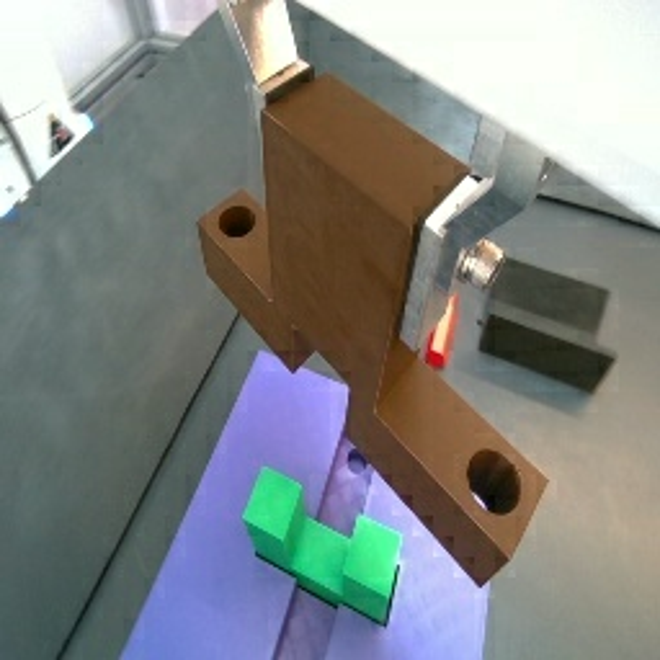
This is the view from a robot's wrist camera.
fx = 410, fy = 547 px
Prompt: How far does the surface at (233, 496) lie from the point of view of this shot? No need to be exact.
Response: The depth is 33 centimeters.

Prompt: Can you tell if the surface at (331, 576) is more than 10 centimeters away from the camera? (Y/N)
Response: Y

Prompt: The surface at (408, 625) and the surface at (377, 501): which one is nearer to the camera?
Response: The nearer one is the surface at (408, 625).

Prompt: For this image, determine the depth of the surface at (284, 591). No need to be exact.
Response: I'd estimate 29 centimeters.

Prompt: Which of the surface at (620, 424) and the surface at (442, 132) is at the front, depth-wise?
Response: Going with the surface at (620, 424).

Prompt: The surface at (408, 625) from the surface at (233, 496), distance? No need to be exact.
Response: I'd say 15 centimeters.

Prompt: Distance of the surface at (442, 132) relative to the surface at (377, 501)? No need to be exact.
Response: It comes to 45 centimeters.

